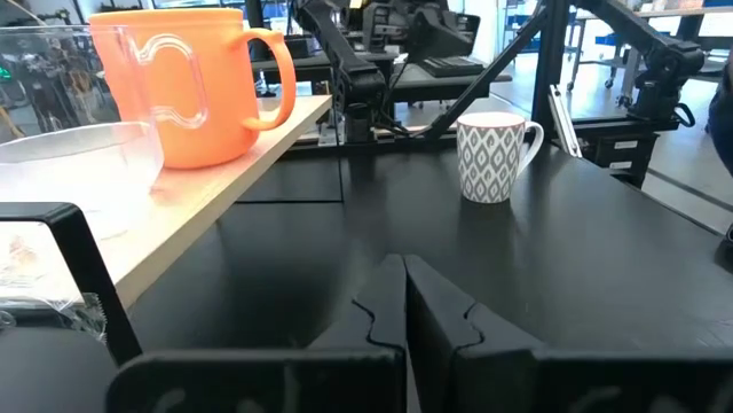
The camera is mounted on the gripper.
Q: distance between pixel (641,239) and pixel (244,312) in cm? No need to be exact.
42 cm
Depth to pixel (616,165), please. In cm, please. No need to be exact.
77 cm
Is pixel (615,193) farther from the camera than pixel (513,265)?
Yes
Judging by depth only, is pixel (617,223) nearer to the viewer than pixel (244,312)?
No
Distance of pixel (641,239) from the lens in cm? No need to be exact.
39 cm
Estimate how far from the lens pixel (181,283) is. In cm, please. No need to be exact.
38 cm
